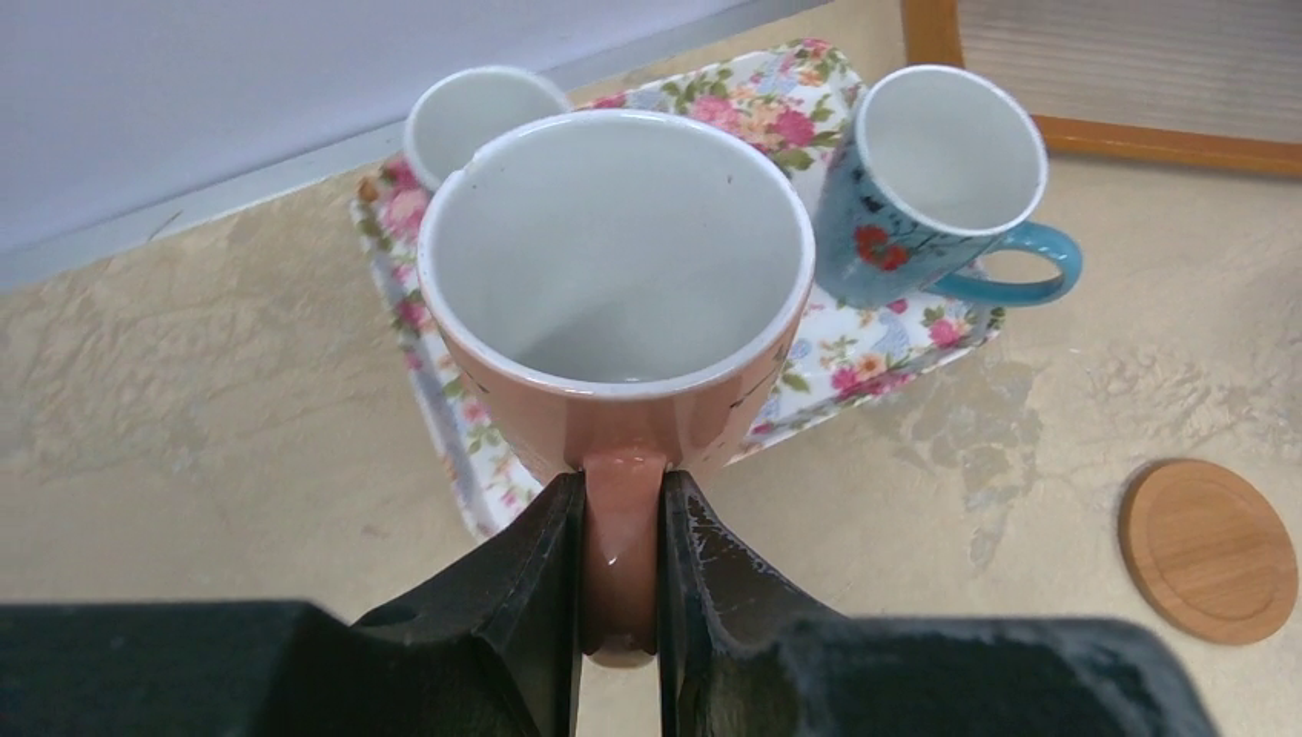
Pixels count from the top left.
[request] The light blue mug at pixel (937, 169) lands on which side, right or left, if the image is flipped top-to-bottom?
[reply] right
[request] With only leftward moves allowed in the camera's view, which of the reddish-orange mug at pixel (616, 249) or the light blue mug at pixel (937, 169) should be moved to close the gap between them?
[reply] the light blue mug
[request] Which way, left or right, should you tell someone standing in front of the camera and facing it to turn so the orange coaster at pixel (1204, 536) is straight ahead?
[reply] left
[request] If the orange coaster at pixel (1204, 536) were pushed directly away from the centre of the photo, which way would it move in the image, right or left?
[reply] right
